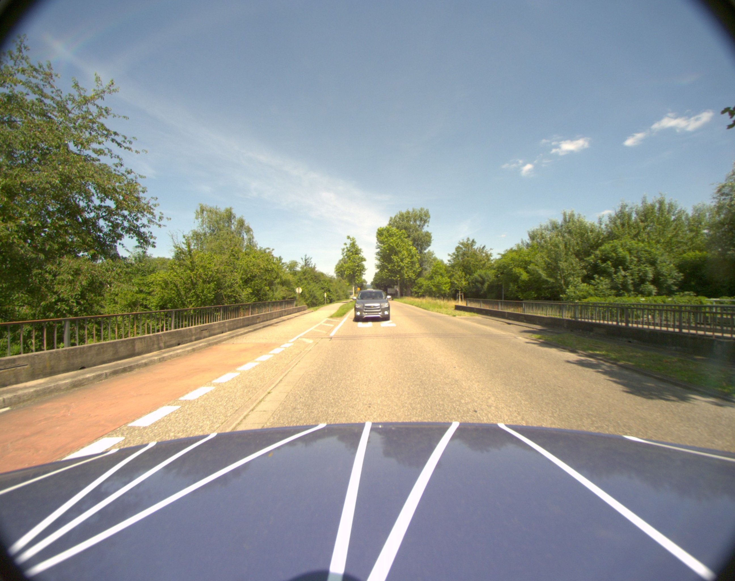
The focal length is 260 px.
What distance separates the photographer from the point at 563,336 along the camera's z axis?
8904 mm

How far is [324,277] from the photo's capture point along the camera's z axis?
4263 cm

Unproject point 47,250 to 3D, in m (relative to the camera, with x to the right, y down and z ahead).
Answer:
(-8.64, -1.16, 6.94)

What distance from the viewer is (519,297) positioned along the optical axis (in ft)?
101

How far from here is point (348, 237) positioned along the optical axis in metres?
42.7

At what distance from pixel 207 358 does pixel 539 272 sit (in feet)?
87.0

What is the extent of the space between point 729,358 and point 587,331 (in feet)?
10.9

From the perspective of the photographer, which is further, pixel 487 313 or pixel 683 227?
pixel 683 227

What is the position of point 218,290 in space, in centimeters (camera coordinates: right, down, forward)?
(-1075, -24, 1839)

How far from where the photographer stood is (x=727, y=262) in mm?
18426

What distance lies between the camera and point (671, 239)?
26.8 metres

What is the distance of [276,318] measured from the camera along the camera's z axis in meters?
14.2

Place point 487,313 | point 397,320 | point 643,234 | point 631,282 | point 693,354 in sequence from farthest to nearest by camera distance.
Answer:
point 643,234 > point 631,282 > point 487,313 > point 397,320 > point 693,354

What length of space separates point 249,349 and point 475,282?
155 ft

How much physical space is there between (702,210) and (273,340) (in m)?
42.9

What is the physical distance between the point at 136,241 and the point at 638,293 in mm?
31681

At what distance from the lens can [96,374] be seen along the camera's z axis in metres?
5.00

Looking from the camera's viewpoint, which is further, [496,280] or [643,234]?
[496,280]

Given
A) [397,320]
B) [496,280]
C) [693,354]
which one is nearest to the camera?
[693,354]

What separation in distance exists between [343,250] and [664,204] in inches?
1417

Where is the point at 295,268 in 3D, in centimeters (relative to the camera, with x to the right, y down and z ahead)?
(-940, -320, 3293)

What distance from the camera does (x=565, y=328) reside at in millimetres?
9276

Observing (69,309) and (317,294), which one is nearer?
(69,309)
